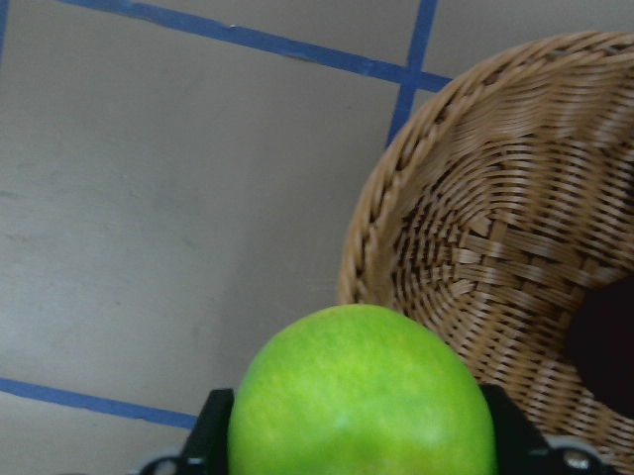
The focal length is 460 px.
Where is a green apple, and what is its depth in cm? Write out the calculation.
Position in the image: (355, 391)
Edge pixels: (239, 389), (478, 389)
Apparent span = 478 − 239 = 239 px
True span ≈ 7.6 cm
Depth = focal length × true span ÷ apparent span = 460 × 7.6 ÷ 239 = 14.6 cm
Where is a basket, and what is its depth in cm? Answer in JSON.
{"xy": [493, 213], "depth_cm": 27.4}
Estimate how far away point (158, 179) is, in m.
0.27
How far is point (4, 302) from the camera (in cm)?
27.9
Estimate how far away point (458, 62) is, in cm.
27.0
